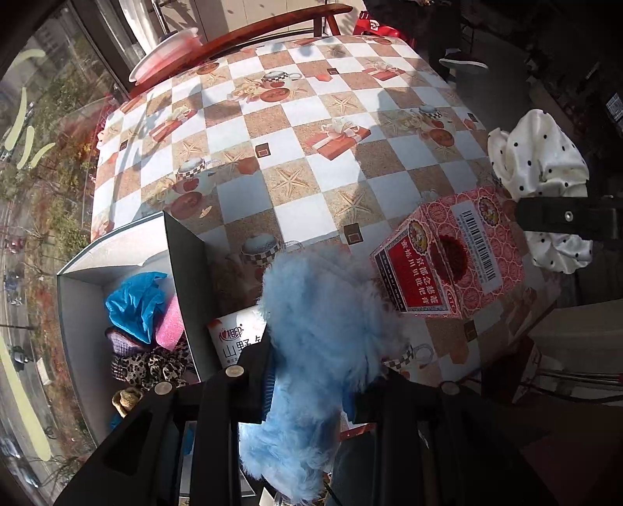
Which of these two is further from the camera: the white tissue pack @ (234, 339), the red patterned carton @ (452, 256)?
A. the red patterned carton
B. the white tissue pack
B
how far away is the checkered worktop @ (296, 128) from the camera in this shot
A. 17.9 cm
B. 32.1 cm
B
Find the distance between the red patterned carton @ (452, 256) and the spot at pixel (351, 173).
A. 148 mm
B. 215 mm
B
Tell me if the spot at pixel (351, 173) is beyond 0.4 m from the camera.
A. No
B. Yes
A
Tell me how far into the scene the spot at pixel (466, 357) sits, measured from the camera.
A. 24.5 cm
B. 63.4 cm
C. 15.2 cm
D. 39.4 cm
A
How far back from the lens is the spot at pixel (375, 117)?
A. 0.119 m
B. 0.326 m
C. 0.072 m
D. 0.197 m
B
